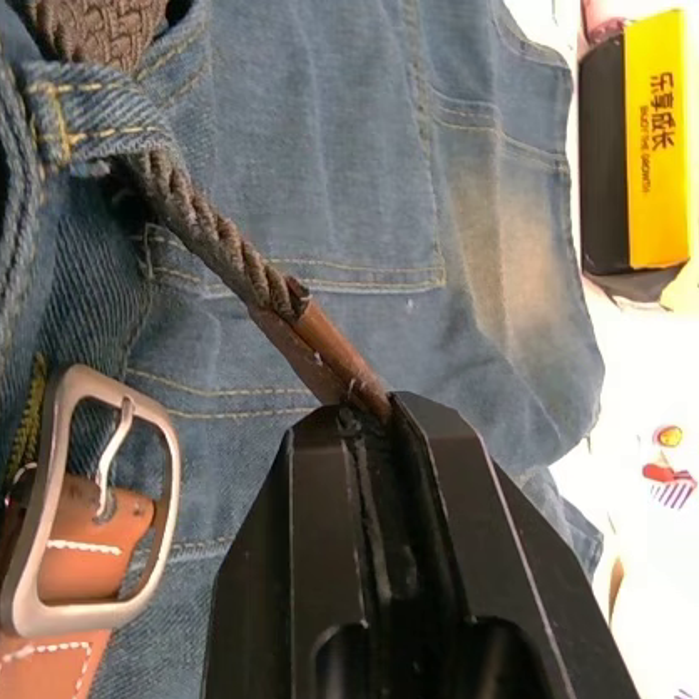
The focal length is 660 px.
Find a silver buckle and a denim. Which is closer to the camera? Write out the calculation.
Silver buckle: at (27, 617), depth ≈ 9.5 cm
Denim: at (380, 141), depth ≈ 24.7 cm
Depths: 9.5 < 24.7
Answer: silver buckle
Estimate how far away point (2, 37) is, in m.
0.078
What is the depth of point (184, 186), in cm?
8.5
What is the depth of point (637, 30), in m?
0.495
